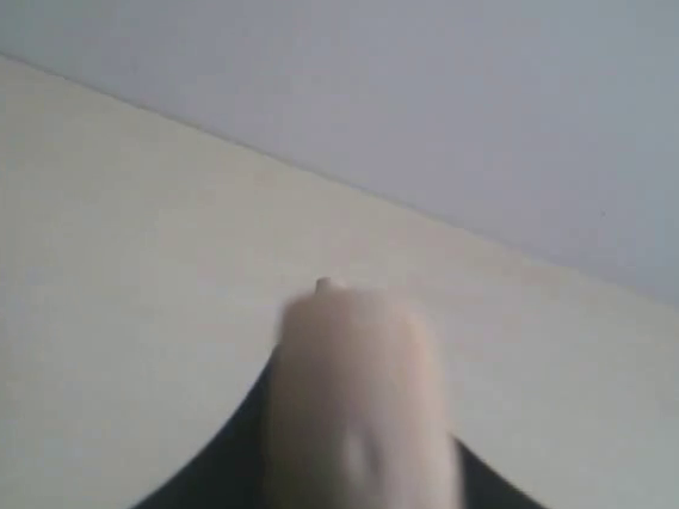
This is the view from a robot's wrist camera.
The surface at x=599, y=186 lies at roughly 56.3cm from the camera.
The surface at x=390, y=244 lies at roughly 57.6cm from the camera.
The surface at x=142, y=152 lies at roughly 53.9cm from the camera.
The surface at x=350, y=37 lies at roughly 48.5cm from the camera.
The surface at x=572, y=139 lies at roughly 52.6cm from the camera.
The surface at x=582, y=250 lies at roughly 63.4cm from the camera.
